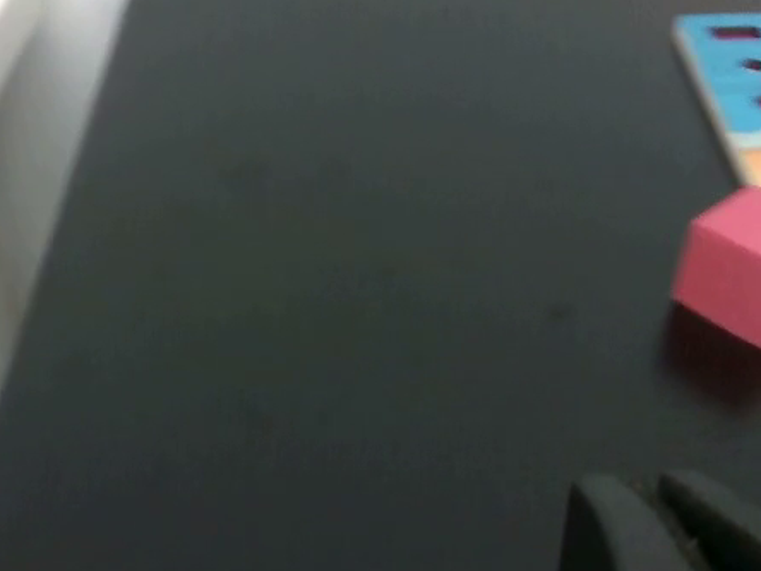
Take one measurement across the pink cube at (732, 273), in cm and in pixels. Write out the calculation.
Real size ≈ 4.8 cm
Endpoints: (732, 194), (732, 333)
Size in pixels = 333 - 194 = 139 px
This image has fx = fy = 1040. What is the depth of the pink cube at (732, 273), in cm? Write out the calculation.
Depth = focal length * real size / size in pixels = 1040 * 4.8 / 139 = 35.9 cm
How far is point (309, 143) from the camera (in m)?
0.474
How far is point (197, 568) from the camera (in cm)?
30.3
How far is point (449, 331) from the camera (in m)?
0.372
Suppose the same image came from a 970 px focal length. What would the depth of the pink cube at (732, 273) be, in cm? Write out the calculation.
Depth = focal length * real size / size in pixels = 970 * 4.8 / 139 = 33.5 cm
